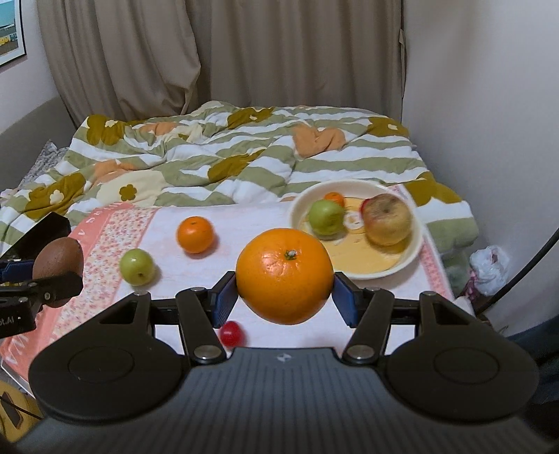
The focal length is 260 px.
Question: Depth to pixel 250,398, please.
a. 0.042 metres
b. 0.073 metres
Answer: a

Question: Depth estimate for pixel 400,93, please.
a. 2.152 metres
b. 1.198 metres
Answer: b

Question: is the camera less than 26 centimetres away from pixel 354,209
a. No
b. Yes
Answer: a

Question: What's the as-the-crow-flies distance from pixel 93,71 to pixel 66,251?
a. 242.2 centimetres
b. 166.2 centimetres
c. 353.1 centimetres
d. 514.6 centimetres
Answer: b

